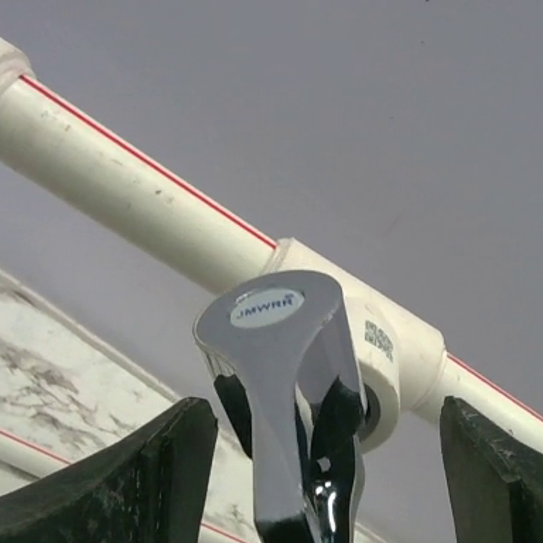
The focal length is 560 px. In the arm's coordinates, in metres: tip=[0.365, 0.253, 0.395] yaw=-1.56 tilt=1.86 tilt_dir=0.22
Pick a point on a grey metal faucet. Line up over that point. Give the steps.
Grey metal faucet: at (293, 420)
Where the gripper would land: (324, 411)
Gap right in the image ≈ -0.024 m
Gap up in the image ≈ -0.054 m
Image right, in the arm's axes = (cos(yaw), sin(yaw)) = (cos(-1.56), sin(-1.56)) = (0.011, -1.000)
Image up, in the arm's axes = (-sin(yaw), cos(yaw)) = (1.000, 0.011)
Move = gap right × image right + gap up × image up = -0.024 × (0.011, -1.000) + (-0.054) × (1.000, 0.011) = (-0.054, 0.023) m
New position = tip + move = (0.365, 0.253) + (-0.054, 0.023) = (0.311, 0.276) m
Distance to move = √((-0.054)² + 0.023²) = 0.059 m
Already lined up (within 0.02 m)? 0.059 ≥ 0.02, so no
